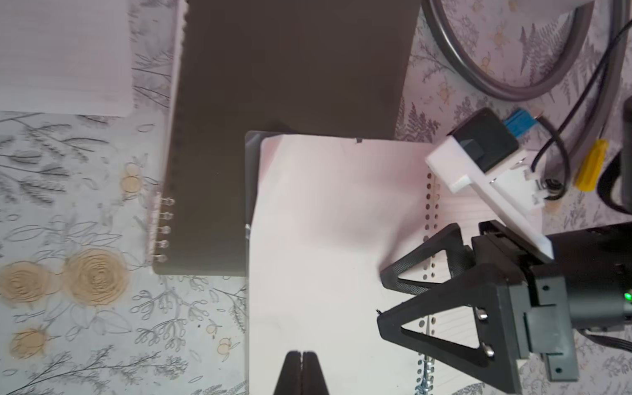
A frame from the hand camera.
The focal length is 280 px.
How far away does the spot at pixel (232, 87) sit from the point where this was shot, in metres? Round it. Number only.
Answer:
0.21
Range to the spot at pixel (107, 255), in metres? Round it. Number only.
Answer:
0.19
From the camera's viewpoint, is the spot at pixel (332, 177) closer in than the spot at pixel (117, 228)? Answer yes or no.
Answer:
No
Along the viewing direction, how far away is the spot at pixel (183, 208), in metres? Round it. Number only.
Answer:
0.21
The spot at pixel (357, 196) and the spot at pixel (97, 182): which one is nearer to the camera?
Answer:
spot at pixel (97, 182)
